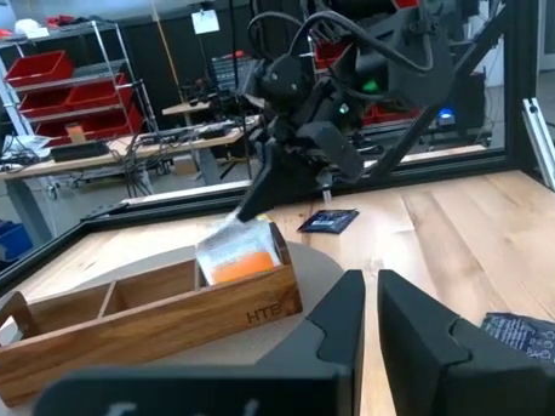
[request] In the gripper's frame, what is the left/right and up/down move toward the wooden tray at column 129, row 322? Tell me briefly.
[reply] Move 17.4 cm to the left and 12.5 cm down.
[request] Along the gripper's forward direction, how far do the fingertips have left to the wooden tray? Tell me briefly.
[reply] Looks like 16.7 cm.
